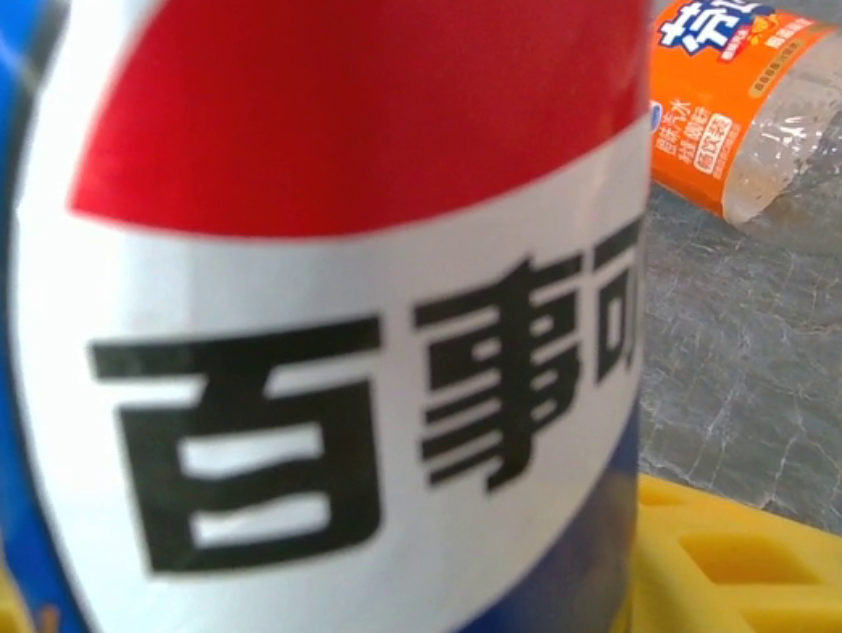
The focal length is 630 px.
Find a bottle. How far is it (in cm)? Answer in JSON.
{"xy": [787, 115], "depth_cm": 18.5}
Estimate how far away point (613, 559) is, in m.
0.062
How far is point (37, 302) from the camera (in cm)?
4.5
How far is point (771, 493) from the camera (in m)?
0.189
